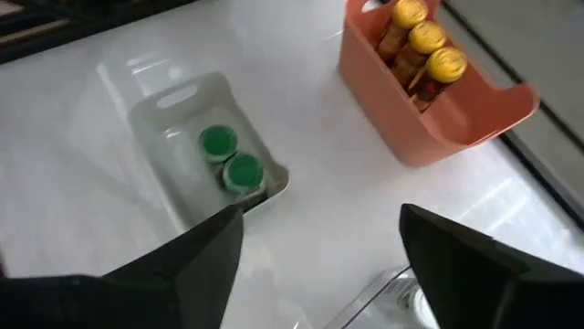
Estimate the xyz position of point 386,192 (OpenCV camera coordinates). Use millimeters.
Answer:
(145, 41, 461)

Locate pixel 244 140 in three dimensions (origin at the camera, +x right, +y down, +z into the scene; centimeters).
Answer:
(-7.9, -4.1, 47.1)

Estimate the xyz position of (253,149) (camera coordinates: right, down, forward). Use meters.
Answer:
(-0.063, -0.026, 0.467)

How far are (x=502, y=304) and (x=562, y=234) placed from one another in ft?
1.833

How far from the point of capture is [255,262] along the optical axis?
0.404m

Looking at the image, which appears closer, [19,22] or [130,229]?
[130,229]

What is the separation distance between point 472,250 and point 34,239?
50.9cm

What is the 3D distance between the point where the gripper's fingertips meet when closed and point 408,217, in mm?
30

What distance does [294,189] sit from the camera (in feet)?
1.473

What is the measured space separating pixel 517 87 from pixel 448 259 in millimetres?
464

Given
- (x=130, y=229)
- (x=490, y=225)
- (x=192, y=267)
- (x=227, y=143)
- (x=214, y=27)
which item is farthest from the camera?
(x=214, y=27)

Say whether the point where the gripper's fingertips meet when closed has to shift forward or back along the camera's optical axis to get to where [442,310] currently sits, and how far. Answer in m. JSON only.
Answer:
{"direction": "back", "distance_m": 0.028}

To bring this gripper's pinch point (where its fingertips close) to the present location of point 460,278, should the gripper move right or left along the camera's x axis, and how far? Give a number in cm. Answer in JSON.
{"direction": "right", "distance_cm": 3.1}

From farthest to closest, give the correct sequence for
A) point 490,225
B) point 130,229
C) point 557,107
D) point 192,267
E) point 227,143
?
1. point 557,107
2. point 490,225
3. point 130,229
4. point 227,143
5. point 192,267

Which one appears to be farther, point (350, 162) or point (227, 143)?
point (350, 162)

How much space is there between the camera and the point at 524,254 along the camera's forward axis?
6.8cm

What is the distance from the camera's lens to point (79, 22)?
498mm

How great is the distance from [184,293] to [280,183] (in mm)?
387

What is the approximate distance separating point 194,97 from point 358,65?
254 mm

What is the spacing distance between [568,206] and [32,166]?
32.50 inches

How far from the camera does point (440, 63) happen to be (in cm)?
41.7

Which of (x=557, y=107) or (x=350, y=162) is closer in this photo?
(x=350, y=162)

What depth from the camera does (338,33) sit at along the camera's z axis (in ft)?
1.892

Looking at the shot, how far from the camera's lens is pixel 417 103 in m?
0.481

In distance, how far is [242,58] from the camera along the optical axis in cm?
53.2

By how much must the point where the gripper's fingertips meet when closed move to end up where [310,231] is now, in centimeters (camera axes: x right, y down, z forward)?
(1.4, 7.6, 31.8)

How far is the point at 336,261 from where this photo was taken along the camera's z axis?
414 millimetres
